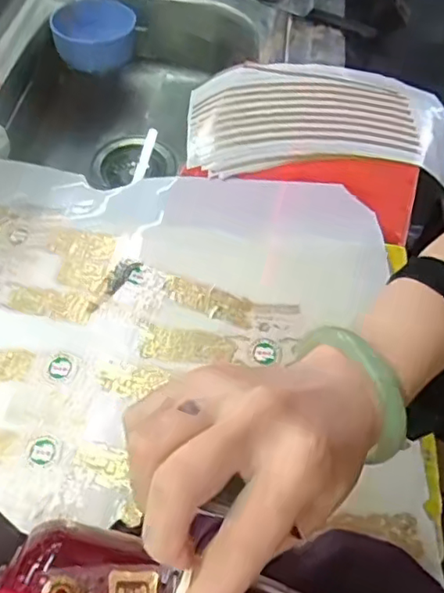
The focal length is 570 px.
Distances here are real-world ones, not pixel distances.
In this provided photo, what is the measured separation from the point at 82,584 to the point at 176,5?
0.722m

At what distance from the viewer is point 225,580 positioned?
0.212 m

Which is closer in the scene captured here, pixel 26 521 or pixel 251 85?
pixel 26 521

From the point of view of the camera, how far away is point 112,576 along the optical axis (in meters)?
0.238

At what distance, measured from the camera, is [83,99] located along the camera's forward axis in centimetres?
76.3

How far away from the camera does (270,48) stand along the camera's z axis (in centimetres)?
69.8

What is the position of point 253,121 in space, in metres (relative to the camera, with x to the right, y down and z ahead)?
(0.032, -0.182, 0.585)

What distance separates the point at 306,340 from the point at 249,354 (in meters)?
0.113

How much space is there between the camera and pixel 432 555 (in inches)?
14.54

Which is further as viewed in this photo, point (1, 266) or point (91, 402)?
point (1, 266)

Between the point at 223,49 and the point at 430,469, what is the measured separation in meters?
0.617

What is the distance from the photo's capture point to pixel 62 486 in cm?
38.2

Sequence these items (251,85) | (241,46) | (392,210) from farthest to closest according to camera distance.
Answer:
(241,46)
(251,85)
(392,210)

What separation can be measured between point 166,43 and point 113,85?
11.7 centimetres

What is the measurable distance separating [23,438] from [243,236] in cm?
24.3

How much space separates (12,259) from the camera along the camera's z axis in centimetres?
47.7

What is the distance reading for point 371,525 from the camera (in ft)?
1.241

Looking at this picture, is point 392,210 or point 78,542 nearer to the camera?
point 78,542

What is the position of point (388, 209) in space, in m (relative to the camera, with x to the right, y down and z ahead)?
(0.152, -0.081, 0.532)

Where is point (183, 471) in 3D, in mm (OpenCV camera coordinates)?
(-14, 63, 213)

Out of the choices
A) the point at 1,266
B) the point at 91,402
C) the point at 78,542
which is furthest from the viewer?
the point at 1,266

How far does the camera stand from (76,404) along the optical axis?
1.348 ft

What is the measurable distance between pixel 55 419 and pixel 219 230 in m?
0.210
